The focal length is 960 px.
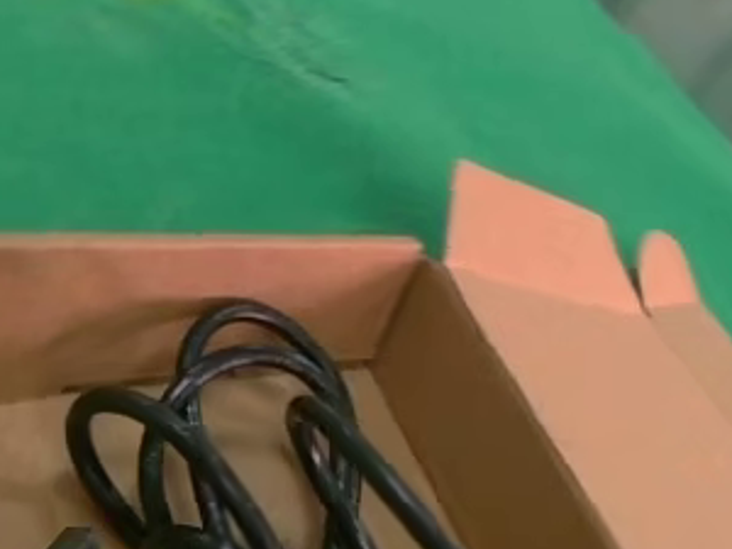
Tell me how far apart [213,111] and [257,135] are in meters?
0.022

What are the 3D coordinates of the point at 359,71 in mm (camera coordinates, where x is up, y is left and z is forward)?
(107, 3, 499)

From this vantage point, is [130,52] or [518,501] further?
[130,52]

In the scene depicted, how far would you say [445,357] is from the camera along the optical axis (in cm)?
33.1

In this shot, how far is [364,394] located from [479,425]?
4.7cm

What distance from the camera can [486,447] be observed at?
31.7cm

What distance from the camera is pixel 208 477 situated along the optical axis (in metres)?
0.237

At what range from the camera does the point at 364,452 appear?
22.5cm

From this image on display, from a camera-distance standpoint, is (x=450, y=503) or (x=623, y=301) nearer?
(x=450, y=503)

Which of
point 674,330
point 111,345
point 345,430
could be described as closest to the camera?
point 345,430

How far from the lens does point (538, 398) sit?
31.3 centimetres

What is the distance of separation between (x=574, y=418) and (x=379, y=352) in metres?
0.073

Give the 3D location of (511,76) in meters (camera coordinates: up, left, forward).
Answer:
(0.122, -0.090, 0.583)

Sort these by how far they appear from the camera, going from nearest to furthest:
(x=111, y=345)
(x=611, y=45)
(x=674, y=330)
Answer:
1. (x=111, y=345)
2. (x=674, y=330)
3. (x=611, y=45)

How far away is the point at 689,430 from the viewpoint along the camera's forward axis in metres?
0.407

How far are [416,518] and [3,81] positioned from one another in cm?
25.3

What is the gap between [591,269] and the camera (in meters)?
0.437

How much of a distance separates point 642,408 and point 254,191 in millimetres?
177

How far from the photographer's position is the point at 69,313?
0.890ft

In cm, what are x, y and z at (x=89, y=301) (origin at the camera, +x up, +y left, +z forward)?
(-0.7, 7.8, 27.2)

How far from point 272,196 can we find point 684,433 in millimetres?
195

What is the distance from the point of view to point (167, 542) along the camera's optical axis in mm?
239

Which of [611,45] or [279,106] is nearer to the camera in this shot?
[279,106]
